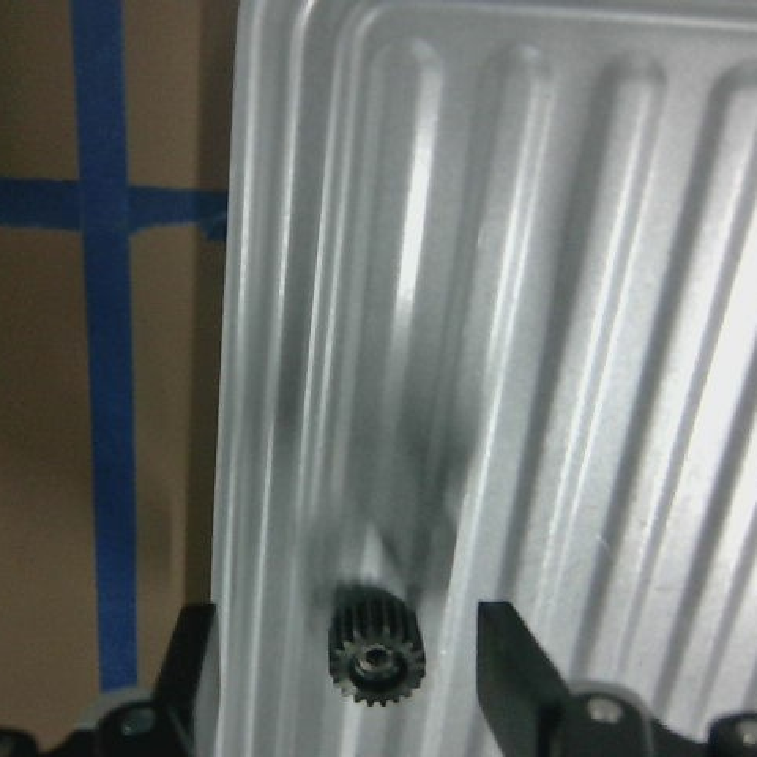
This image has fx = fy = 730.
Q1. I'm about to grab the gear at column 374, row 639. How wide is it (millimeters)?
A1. Close to 20 mm.

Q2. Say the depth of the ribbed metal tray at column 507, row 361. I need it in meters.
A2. Roughly 0.148 m from the viewpoint.

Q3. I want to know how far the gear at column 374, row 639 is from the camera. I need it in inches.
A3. It's about 6.2 in away.

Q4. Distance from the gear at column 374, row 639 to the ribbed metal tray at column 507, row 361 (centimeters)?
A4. I get 6.6 cm.

